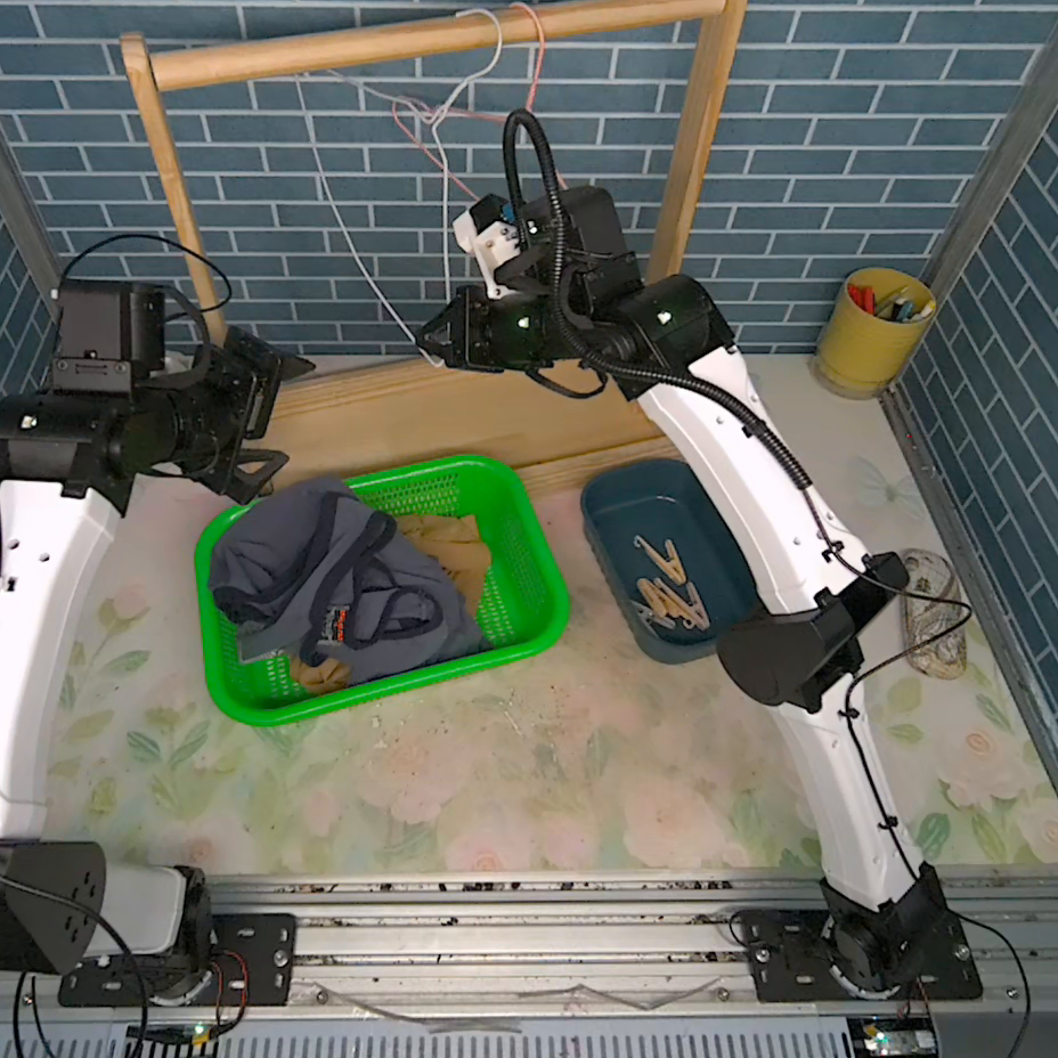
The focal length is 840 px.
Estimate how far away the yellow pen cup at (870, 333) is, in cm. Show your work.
Endpoints: (828, 312), (912, 354)
Real size: about 12.1 cm
Size in the image = sqrt((912 - 828)^2 + (354 - 312)^2) = 94 px
Distance from the camera = focal length * real size / size in the image = 840 * 12.1 / 94 = 108.1 cm
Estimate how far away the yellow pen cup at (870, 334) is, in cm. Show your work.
Endpoints: (838, 397), (901, 272)
Real size: about 18.5 cm
Size in the image = sqrt((901 - 838)^2 + (397 - 272)^2) = 140 px
Distance from the camera = focal length * real size / size in the image = 840 * 18.5 / 140 = 111.0 cm
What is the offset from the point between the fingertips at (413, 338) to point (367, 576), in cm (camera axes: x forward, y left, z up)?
9.6, 5.3, -23.4
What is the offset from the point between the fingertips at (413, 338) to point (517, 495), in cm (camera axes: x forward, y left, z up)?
20.9, -10.9, -15.9
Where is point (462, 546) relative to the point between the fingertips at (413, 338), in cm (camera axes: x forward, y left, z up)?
21.7, -4.5, -21.9
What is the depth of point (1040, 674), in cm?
97.2
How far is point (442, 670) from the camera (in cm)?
83.6
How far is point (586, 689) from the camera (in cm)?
92.3
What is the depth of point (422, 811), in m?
0.836
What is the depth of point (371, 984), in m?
0.743
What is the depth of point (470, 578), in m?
0.996
